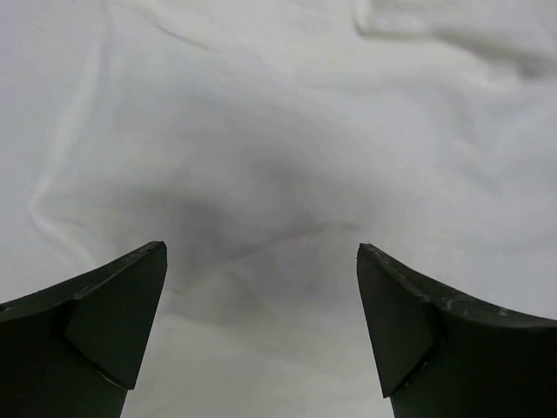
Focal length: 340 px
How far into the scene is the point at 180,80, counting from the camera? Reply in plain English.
The range from the camera to the point at 180,80 is 7.4 inches.
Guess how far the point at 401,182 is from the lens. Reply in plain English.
The z-distance from the camera to the point at 401,182 is 7.9 inches.
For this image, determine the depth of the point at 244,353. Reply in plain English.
The point at 244,353 appears at a camera distance of 9.7 inches.
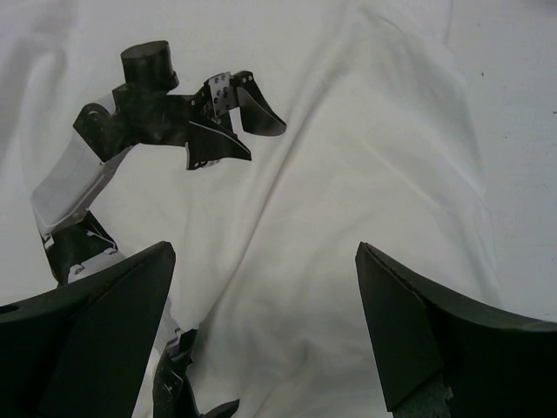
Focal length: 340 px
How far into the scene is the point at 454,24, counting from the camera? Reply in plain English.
The range from the camera to the point at 454,24 is 8.7 inches.
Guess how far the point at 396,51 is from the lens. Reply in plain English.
The z-distance from the camera to the point at 396,51 is 8.8 inches.
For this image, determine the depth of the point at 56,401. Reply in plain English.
The point at 56,401 appears at a camera distance of 2.9 inches.
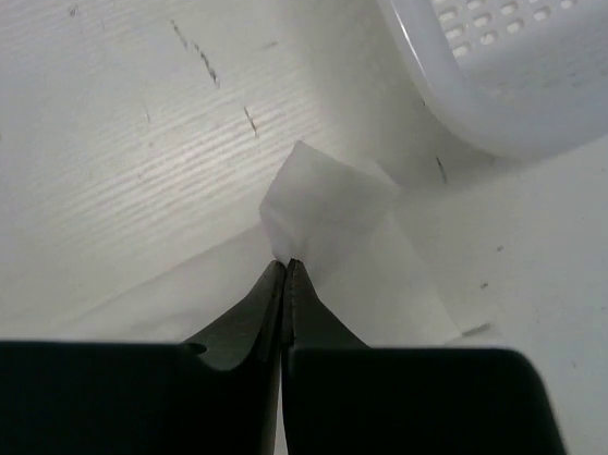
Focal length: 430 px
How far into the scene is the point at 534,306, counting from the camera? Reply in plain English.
The range from the camera to the point at 534,306 is 9.4 inches.
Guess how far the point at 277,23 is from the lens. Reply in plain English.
The z-distance from the camera to the point at 277,23 is 8.4 inches.
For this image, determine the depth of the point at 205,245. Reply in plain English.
The point at 205,245 appears at a camera distance of 8.7 inches.
